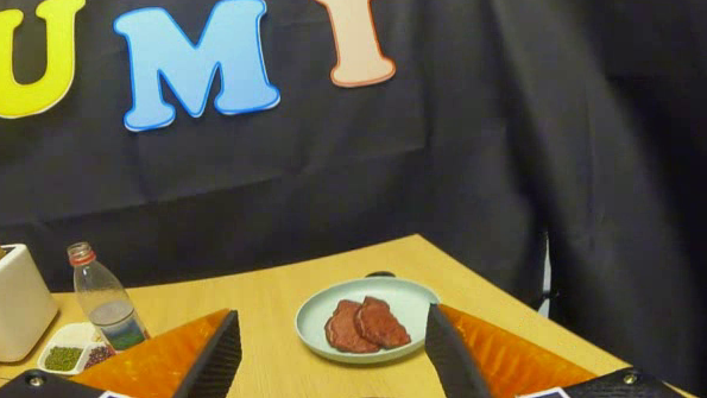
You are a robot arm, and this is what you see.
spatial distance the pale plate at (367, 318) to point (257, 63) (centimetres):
61
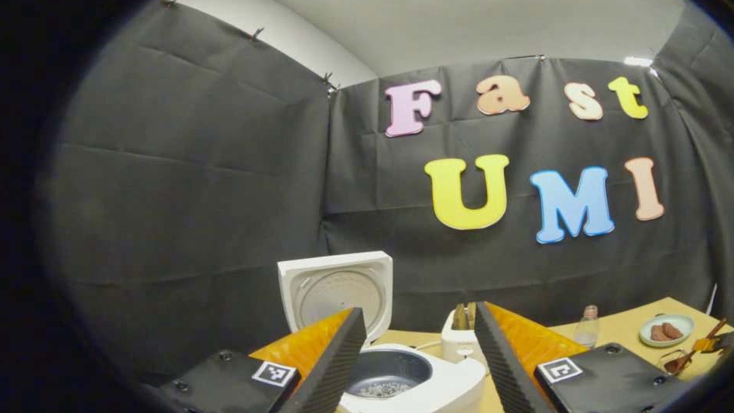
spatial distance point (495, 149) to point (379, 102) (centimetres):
72
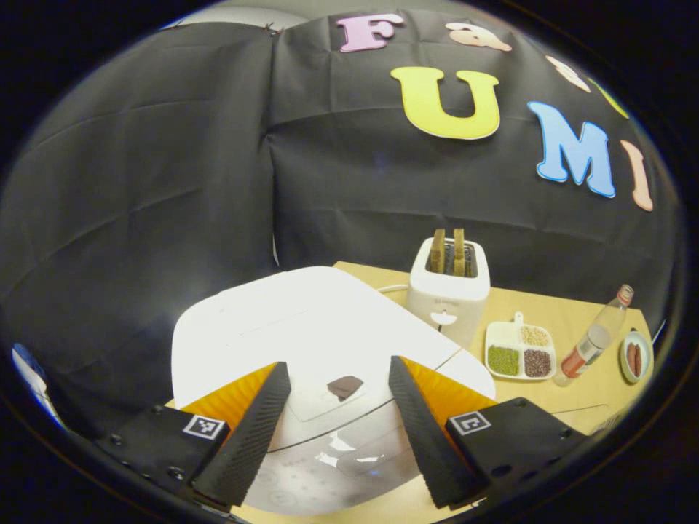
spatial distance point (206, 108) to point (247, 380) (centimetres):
95
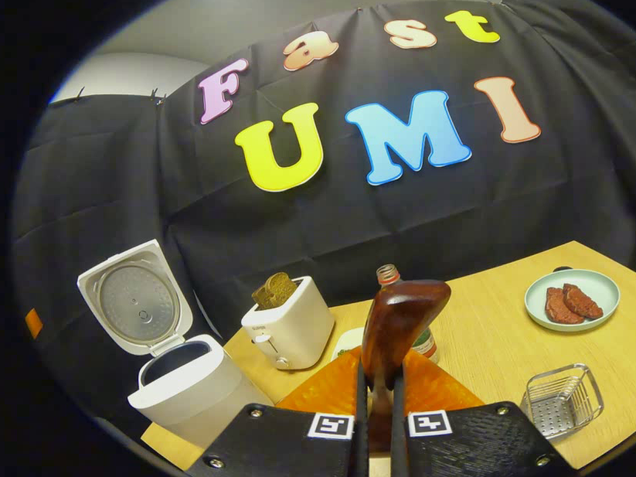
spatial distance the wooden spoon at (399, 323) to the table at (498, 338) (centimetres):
39
